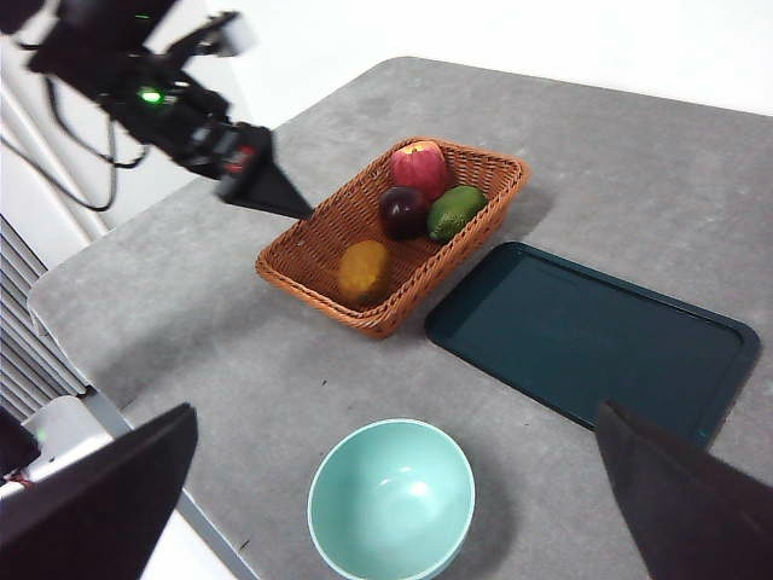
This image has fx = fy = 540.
Query: Move the dark teal flat plate near (592, 338), not the camera: which way, horizontally, gets it centred in the image? Format: JSON
Result: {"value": "left"}
Query: The dark teal flat plate near (592, 338) is where the orange fruit has to end up. Which way does it move, left or right? Format: JSON
Result: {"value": "right"}
